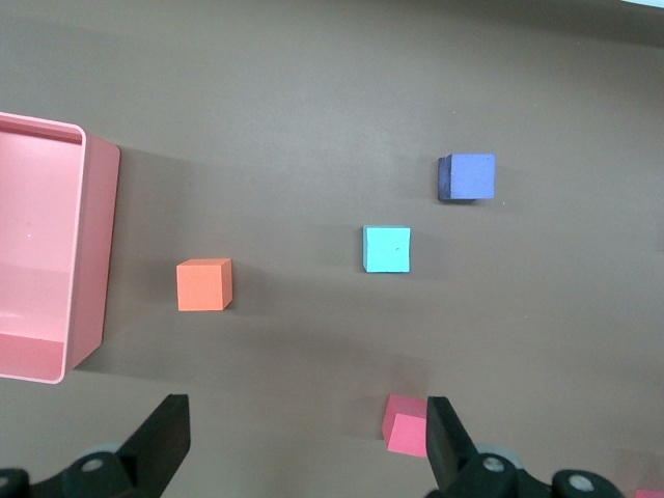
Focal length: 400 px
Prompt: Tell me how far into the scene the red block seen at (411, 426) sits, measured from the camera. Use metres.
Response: about 0.568 metres

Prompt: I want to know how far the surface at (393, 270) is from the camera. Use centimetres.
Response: about 54.2 centimetres

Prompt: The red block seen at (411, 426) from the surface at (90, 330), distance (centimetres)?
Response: about 47.1 centimetres

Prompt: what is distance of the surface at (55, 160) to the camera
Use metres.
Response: about 0.562 metres

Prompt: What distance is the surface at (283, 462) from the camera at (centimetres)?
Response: about 63.6 centimetres

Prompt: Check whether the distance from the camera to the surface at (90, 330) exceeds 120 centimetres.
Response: no

